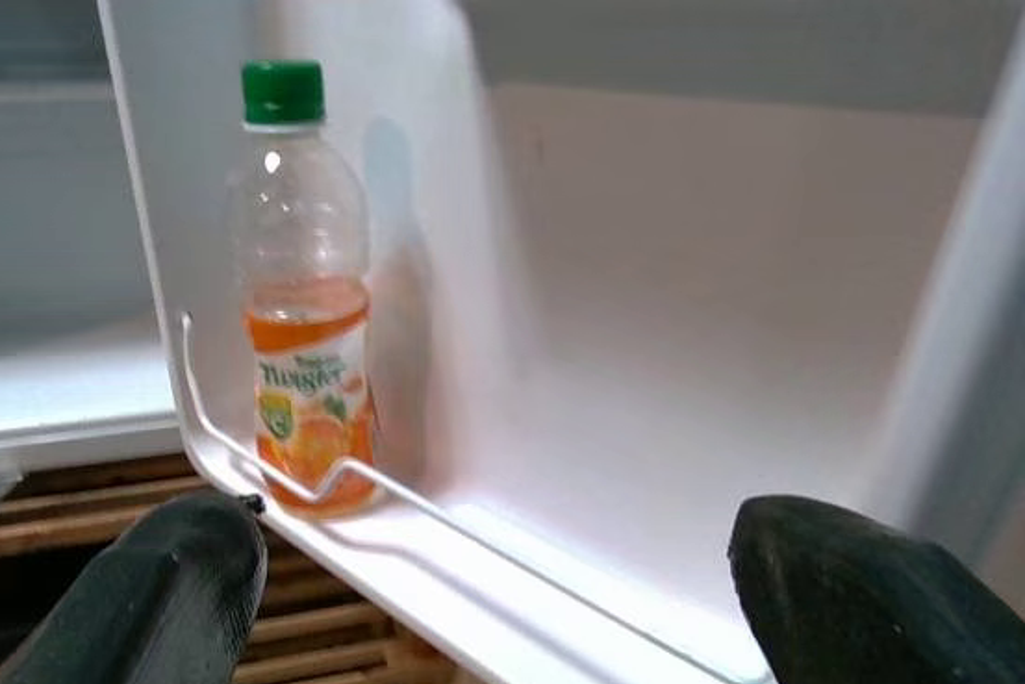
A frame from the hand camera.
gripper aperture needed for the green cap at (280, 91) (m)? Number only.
0.030
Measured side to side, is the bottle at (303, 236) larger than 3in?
no
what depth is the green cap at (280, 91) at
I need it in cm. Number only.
28.6
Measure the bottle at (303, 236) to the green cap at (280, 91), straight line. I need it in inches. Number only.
2.2
